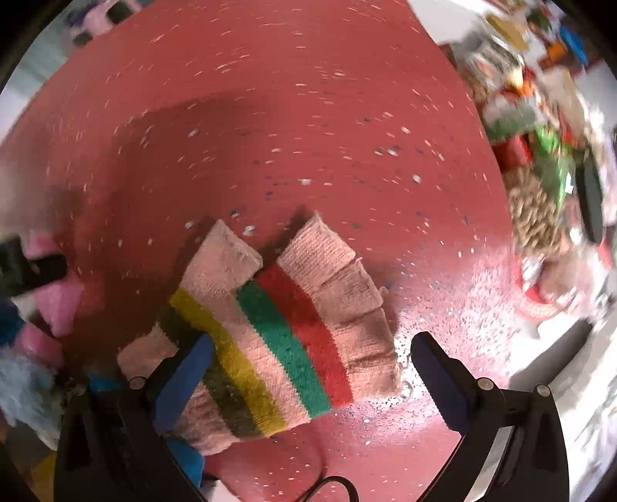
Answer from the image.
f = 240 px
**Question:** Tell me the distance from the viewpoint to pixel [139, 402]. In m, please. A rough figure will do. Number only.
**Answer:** 0.05

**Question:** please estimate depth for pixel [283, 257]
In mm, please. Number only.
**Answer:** 114

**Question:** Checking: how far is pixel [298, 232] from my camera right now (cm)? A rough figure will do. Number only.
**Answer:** 11

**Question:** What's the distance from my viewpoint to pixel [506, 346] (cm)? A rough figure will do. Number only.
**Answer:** 13

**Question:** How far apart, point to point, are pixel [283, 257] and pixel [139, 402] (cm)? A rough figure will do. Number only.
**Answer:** 9

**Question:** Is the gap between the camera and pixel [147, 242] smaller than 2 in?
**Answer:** no

